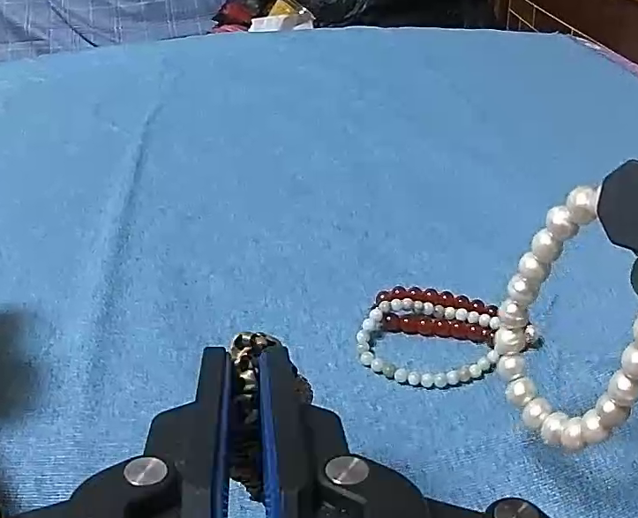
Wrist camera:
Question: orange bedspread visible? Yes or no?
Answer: no

Question: Tell me the distance from the camera to pixel 601,247. A rough figure will do. Reply in plain English.
Answer: In this image, the depth of pixel 601,247 is roughly 29 centimetres.

Question: Based on this photo, what's the distance between the blue bedspread at 295,162 and pixel 63,63? A rough figure will do. Reply in plain English. Write missing for anything that's not in the picture.
Answer: From the blue bedspread at 295,162 to pixel 63,63 it is 34 centimetres.

